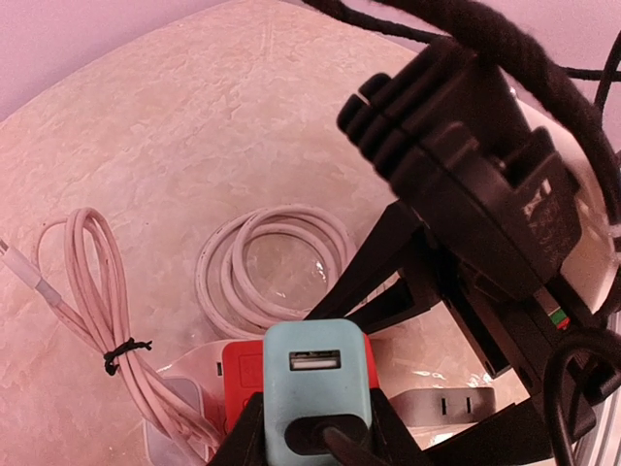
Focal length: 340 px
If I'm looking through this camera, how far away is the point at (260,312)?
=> It's about 0.225 m away.
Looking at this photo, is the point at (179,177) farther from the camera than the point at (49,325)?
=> Yes
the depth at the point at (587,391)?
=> Depth: 0.064 m.
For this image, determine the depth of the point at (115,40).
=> Roughly 0.404 m.
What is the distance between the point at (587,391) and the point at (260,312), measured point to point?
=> That's roughly 0.195 m.
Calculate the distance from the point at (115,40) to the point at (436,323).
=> 0.555 m or so.
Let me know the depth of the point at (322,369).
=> 0.079 m or so.
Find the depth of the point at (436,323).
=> I'd estimate 0.234 m.
